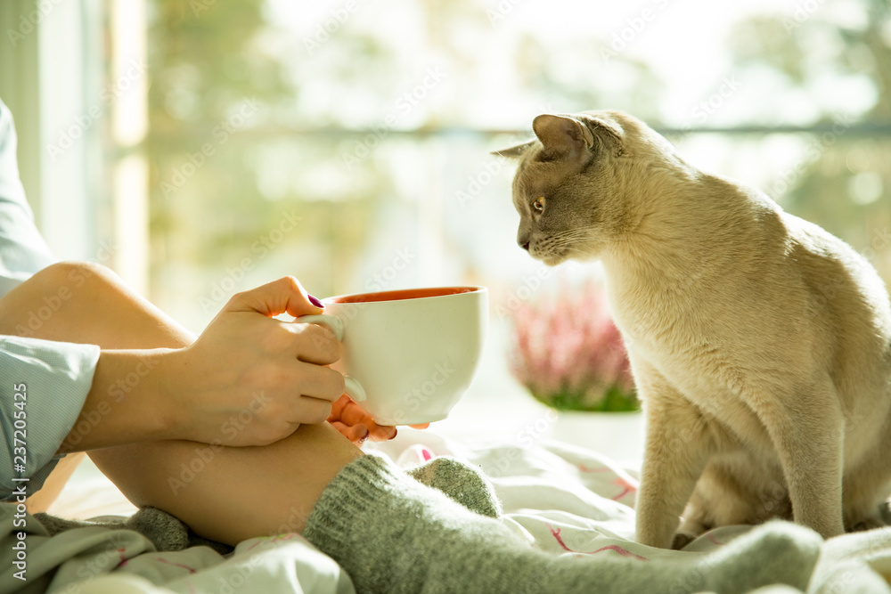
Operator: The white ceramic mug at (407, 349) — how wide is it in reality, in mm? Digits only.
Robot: 115
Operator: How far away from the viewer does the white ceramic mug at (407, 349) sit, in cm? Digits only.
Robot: 72.6
